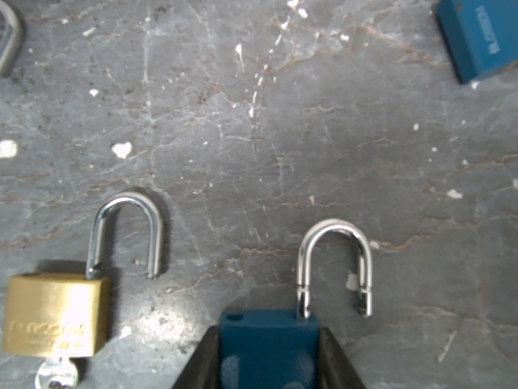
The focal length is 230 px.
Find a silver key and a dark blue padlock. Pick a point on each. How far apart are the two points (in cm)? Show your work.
Silver key: at (56, 374), depth ≈ 9.5 cm
Dark blue padlock: at (269, 339), depth ≈ 8.4 cm
Offset across the image ≈ 8.8 cm
Depth offset = 9.5 - 8.4 = 1.1 cm
Total distance = √(offset across the image² + depth offset²) = √(8.8² + 1.1²) = 8.9 cm
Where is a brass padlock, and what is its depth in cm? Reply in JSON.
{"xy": [54, 313], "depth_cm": 9.0}
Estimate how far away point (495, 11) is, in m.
0.089
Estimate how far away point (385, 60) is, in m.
0.102
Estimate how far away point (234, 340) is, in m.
0.083
